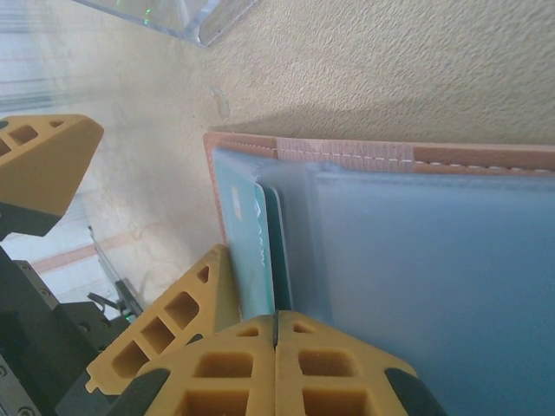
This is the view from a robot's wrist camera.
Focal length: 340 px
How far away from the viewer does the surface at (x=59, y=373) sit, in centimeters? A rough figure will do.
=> 14
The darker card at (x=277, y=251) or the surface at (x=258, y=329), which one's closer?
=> surface at (x=258, y=329)
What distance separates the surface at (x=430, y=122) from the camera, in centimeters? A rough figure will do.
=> 7
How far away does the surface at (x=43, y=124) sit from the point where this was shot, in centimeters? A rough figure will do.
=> 16
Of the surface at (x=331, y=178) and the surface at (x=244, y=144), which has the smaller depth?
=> surface at (x=331, y=178)
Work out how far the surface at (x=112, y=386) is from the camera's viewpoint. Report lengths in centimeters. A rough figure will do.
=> 11
